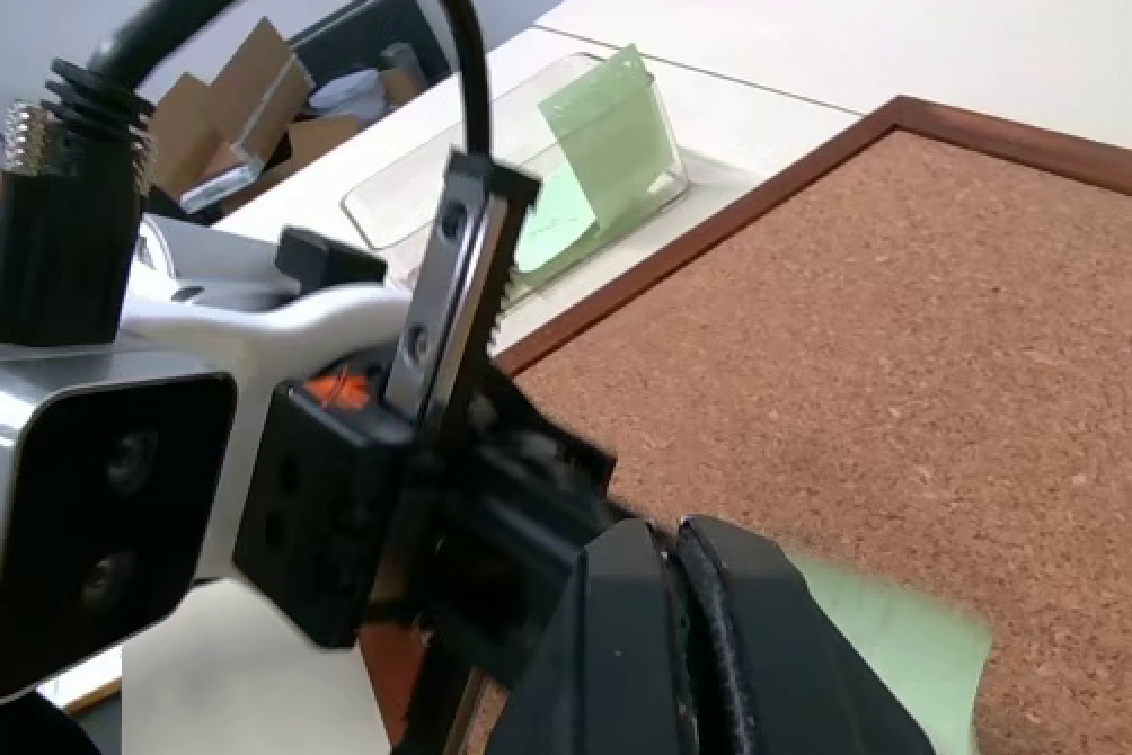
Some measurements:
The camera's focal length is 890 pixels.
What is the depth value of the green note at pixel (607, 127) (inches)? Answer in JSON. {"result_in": 15.3}
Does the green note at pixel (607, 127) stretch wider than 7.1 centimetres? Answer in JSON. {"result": false}
